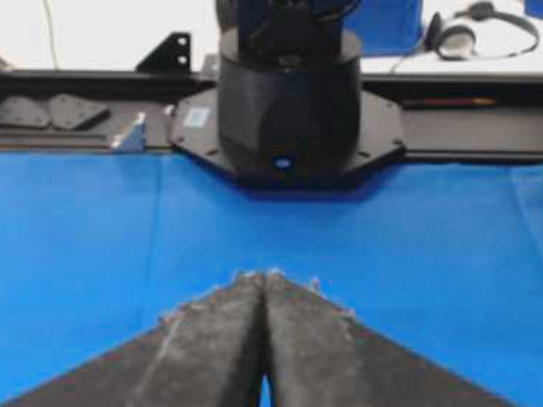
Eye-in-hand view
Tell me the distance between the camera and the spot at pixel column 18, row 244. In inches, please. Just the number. 24.1
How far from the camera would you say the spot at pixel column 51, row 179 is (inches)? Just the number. 26.9
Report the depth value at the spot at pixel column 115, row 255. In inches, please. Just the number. 23.6
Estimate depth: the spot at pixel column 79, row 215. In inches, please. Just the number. 25.2
